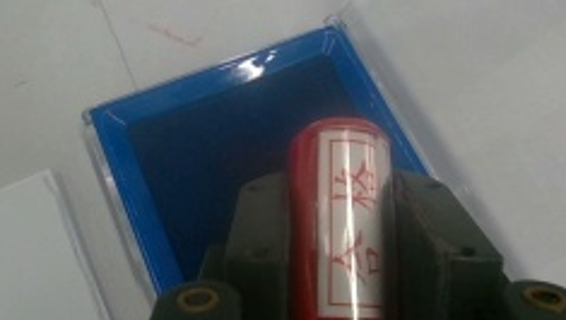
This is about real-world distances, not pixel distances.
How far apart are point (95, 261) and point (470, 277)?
11.5 cm

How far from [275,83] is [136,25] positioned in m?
0.06

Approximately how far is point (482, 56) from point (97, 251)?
0.15 m

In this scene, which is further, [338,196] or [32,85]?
[32,85]

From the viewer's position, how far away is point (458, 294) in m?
0.07

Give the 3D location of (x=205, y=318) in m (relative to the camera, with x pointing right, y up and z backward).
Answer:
(-0.010, -0.020, -0.066)

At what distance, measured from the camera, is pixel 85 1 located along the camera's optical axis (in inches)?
7.55

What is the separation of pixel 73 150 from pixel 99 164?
1.0cm

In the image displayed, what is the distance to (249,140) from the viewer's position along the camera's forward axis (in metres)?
0.15

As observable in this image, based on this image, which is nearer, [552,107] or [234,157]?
[234,157]

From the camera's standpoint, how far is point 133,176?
14.8cm

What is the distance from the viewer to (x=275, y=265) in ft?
0.25

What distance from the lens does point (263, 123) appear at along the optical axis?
157 mm

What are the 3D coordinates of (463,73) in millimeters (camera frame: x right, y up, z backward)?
(64, 30, -185)

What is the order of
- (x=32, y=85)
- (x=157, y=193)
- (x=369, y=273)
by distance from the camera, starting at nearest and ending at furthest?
(x=369, y=273) < (x=157, y=193) < (x=32, y=85)

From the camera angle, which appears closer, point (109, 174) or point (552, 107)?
point (109, 174)

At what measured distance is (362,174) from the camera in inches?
3.71

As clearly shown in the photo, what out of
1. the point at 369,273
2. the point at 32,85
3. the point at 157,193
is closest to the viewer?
the point at 369,273

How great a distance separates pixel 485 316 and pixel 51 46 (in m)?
0.17

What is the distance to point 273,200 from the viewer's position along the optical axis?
9.6 centimetres

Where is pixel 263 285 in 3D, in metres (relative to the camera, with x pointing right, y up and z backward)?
(-0.003, -0.018, -0.076)

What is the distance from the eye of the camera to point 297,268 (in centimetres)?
9.0

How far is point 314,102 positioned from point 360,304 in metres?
0.09
